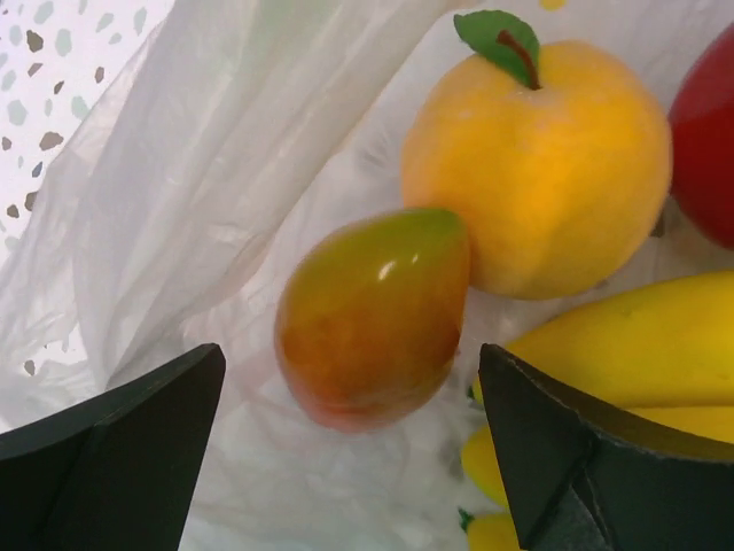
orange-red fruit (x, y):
[373, 309]
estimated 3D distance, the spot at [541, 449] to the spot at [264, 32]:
0.247 metres
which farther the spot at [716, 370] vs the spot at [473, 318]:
The spot at [473, 318]
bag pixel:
[195, 208]
